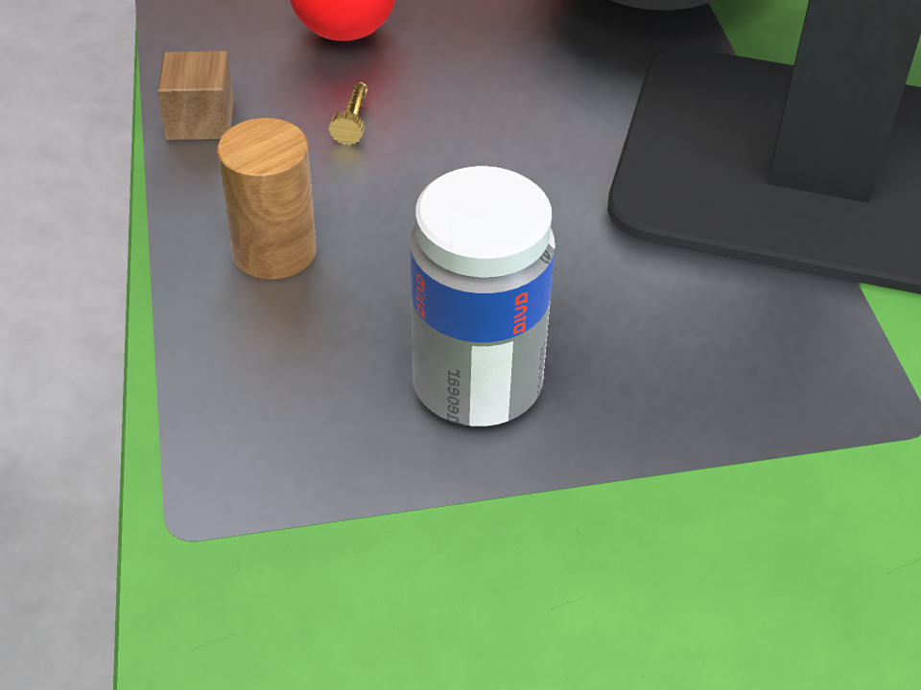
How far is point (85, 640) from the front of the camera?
62.57 inches

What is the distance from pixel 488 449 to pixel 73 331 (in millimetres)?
1367

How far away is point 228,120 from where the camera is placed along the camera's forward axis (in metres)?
0.802

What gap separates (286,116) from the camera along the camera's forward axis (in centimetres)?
82.1

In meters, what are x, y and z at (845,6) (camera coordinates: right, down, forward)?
(0.187, -0.164, 0.682)

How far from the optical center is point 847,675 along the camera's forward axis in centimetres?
58.0

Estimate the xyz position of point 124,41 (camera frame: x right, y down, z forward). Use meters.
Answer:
(-0.564, -0.509, 2.359)

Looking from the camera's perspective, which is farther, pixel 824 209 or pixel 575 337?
pixel 824 209

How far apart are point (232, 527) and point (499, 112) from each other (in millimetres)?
322

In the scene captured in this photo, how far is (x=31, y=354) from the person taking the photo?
1.881 meters

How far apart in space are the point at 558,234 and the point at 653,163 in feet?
0.240

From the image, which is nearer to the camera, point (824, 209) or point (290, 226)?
point (290, 226)

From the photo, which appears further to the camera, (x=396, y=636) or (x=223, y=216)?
(x=223, y=216)

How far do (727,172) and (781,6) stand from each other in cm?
18.7

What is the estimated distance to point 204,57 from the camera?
0.799 meters

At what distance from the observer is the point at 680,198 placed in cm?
76.2

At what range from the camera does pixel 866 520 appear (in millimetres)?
633
